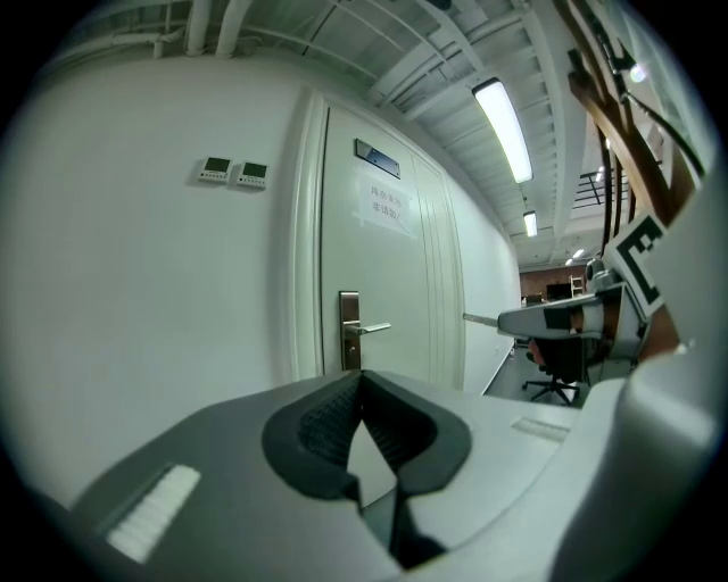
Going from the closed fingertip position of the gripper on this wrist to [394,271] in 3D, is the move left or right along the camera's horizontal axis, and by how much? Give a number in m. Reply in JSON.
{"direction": "right", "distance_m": 0.117}

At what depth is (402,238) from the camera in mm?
730

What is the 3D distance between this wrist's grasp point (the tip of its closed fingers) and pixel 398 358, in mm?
615

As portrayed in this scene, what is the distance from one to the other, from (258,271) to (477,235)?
177.6 cm

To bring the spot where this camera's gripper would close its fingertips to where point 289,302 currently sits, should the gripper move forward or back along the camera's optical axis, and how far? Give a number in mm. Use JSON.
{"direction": "forward", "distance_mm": 307}

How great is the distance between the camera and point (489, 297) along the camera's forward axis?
1522 millimetres

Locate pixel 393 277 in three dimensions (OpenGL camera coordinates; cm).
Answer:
(11.9, 5.2, -67.6)

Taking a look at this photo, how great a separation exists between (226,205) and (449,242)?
1130 millimetres

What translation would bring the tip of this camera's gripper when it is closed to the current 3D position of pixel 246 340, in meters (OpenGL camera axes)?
(-0.296, -0.069, -0.258)

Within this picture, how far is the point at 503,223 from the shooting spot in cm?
267.3

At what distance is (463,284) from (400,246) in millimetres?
593

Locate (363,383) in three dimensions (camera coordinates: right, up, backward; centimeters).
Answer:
(0.0, -5.7, -9.8)

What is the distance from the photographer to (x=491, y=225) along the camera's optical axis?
194.9cm

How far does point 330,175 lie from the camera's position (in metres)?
0.54

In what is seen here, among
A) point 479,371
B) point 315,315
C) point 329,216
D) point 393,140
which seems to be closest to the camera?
point 315,315

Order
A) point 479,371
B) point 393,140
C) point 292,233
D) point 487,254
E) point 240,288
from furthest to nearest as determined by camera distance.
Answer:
point 487,254
point 479,371
point 393,140
point 292,233
point 240,288

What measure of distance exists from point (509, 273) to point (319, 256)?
3.27 meters

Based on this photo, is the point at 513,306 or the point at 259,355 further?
the point at 513,306

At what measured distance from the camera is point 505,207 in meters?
2.15

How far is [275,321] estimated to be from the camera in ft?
1.36

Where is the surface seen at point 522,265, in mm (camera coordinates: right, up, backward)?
(4131, 663, -3481)

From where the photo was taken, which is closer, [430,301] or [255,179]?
[255,179]

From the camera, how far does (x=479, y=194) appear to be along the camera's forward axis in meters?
1.79

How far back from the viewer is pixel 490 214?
6.637ft

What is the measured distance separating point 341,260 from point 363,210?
0.748ft

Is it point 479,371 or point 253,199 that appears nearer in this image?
point 253,199

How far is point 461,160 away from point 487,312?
5.253 feet
